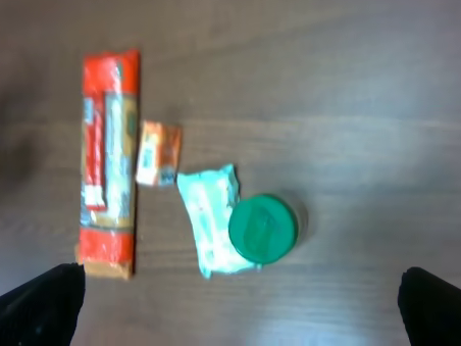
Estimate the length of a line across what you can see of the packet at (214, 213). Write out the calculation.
Physical size ≈ 12.4 cm
Edges: (205, 172), (228, 272)
Size in the image = √((228 - 205)² + (272 - 172)²) = 103 px
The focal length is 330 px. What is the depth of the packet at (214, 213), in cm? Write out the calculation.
Distance = focal length · physical size / size in the image = 330 · 12.4 / 103 = 39.7 cm
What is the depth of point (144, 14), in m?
0.464
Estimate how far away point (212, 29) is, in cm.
42.8
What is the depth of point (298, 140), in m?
0.387
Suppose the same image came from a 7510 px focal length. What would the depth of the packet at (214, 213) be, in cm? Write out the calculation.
Distance = focal length · physical size / size in the image = 7510 · 12.4 / 103 = 904.1 cm
